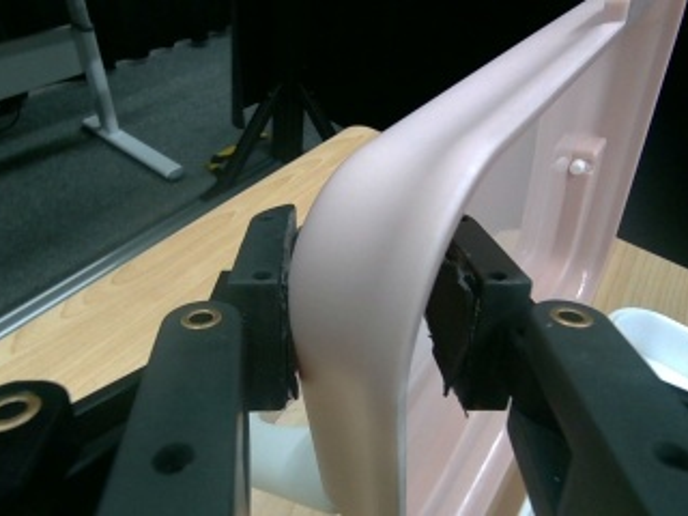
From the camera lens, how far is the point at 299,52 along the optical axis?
55.43 inches

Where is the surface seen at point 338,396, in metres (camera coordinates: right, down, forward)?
(-0.001, 0.025, 0.086)

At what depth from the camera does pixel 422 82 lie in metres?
1.15

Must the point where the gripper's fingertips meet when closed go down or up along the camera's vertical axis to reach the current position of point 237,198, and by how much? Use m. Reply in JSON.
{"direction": "up", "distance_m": 0.059}

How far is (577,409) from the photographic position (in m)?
0.06

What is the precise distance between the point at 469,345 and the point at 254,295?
40 mm

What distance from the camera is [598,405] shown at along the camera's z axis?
0.196 ft

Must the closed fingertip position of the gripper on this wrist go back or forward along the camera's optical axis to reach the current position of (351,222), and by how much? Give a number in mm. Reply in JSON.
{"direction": "back", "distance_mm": 27}

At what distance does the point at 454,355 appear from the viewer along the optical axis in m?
0.09

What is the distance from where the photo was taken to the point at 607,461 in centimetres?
5.4

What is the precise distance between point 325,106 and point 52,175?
95.1 centimetres

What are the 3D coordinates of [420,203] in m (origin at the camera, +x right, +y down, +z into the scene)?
(0.013, -0.009, 0.078)

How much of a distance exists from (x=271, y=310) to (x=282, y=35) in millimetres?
1493

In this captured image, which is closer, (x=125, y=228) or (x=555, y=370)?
(x=555, y=370)

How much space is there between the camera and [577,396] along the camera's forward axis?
0.06m

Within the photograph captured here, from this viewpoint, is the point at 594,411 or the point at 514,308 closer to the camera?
the point at 594,411

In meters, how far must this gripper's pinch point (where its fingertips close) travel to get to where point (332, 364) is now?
0.03

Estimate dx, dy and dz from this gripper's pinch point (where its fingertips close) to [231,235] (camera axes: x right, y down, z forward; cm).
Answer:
(-11.3, -1.8, 35.1)

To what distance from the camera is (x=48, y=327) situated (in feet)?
1.18

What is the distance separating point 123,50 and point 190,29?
16.70 inches

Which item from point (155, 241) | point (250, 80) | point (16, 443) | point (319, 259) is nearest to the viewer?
point (16, 443)

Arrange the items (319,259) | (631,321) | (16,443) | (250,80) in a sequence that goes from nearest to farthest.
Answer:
(16,443), (319,259), (631,321), (250,80)

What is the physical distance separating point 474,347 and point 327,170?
48.5 cm

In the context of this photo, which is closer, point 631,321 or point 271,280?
point 271,280

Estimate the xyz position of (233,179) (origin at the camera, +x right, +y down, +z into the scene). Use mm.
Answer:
(-371, -262, 1549)

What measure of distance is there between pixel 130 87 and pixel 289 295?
2309 millimetres

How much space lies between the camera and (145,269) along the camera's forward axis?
0.41m
